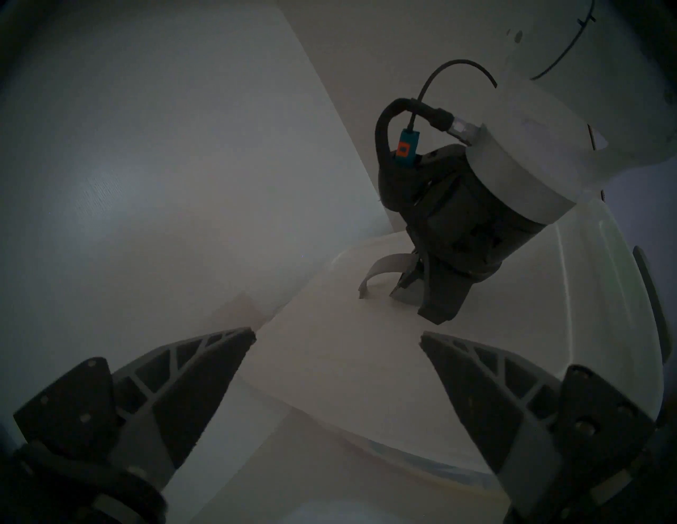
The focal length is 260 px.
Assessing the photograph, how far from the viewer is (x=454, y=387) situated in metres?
0.09

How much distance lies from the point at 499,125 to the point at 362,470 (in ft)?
1.43

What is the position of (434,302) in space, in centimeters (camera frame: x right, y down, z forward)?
(6.6, 2.9, 17.1)

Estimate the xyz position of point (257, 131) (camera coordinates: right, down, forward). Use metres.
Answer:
(-0.164, -0.268, 0.511)

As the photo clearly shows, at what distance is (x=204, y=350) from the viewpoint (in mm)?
82

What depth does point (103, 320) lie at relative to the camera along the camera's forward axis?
0.32 metres

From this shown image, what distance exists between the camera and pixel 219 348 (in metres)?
0.09

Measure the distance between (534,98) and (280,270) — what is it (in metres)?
0.49

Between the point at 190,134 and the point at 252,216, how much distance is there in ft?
0.60

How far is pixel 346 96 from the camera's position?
0.62m

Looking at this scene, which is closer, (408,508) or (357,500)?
(408,508)

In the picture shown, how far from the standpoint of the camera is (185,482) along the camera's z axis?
35.8cm

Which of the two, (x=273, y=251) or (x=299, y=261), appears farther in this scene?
(x=299, y=261)

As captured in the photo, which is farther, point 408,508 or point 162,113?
point 162,113

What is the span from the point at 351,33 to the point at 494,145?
60.6 centimetres

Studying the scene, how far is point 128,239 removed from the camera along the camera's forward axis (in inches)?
13.94

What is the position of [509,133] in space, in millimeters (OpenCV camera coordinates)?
(86, -63, 115)

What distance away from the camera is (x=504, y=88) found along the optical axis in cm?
11.4

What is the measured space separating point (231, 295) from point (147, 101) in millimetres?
371

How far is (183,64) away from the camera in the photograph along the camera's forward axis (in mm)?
409

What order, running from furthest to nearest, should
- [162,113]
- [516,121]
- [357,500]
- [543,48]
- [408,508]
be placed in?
[162,113] → [357,500] → [408,508] → [516,121] → [543,48]

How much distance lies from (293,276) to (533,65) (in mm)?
506

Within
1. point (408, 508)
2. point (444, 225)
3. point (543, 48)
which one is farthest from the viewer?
point (408, 508)
